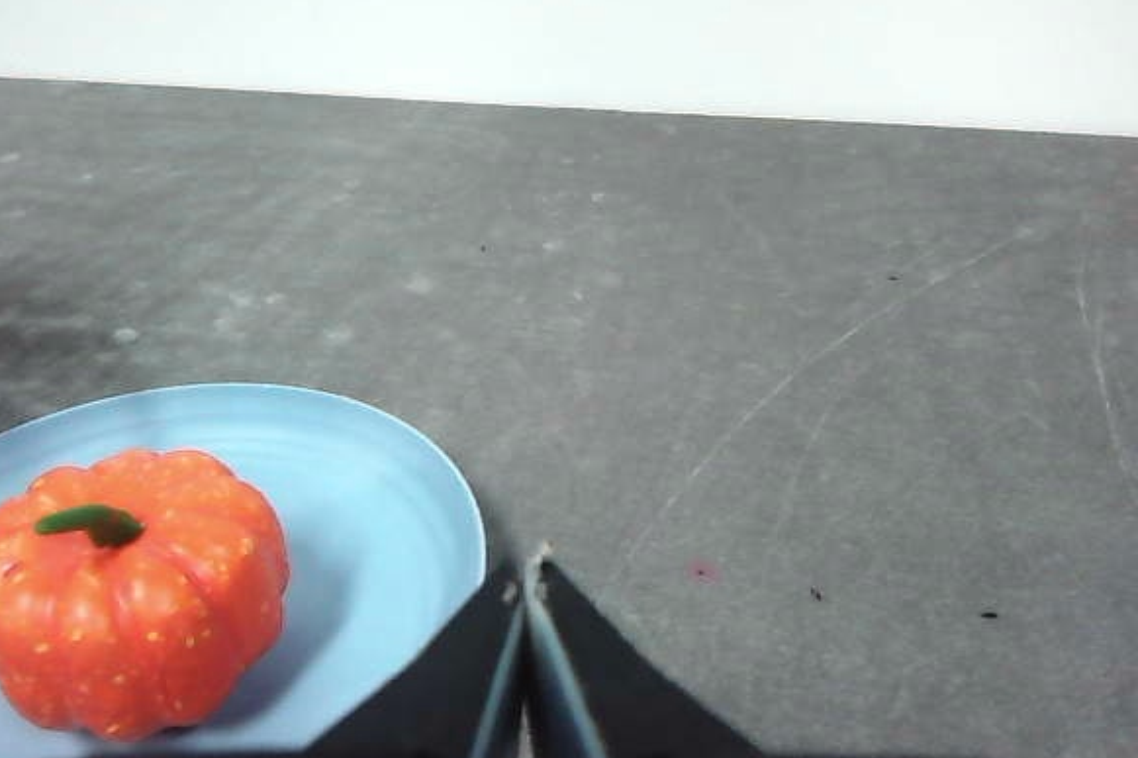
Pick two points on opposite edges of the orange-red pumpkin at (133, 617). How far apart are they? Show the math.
Physical size ≈ 7.7 cm
Edges: (95, 462), (160, 728)
Size in the image = √((160 - 95)² + (728 - 462)²) = 274 px
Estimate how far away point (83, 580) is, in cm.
21.7
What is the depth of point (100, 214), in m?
0.546
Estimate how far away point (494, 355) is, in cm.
41.0
